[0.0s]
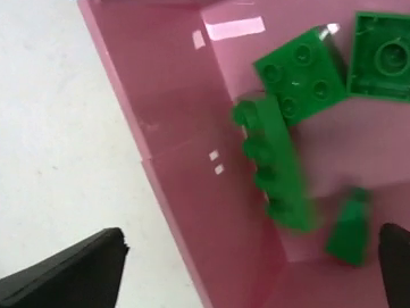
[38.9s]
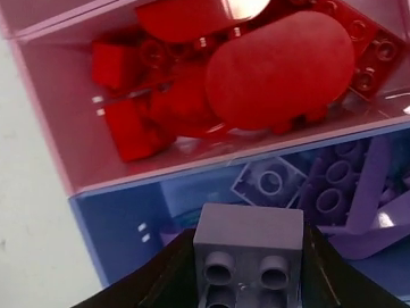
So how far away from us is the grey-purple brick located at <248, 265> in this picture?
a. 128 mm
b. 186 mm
a
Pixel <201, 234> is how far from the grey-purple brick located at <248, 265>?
16 mm.
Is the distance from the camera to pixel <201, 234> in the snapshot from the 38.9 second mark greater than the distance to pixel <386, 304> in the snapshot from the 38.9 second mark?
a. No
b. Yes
b
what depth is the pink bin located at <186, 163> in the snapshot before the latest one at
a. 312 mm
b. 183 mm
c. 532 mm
b
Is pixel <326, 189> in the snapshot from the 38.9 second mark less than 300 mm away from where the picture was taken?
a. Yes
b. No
a
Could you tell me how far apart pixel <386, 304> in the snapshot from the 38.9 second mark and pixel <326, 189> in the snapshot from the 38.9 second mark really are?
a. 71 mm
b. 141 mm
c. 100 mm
b
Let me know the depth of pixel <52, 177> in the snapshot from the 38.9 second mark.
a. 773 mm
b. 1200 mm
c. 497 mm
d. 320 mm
d
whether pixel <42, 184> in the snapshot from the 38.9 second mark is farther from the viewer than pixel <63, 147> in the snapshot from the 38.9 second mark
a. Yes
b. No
a
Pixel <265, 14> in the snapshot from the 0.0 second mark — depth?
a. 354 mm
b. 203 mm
b
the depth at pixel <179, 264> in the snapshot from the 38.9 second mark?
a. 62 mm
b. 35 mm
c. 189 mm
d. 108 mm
d
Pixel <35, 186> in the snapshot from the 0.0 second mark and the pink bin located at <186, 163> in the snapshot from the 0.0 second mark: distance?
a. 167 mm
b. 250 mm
a
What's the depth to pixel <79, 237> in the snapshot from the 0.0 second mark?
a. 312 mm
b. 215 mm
a
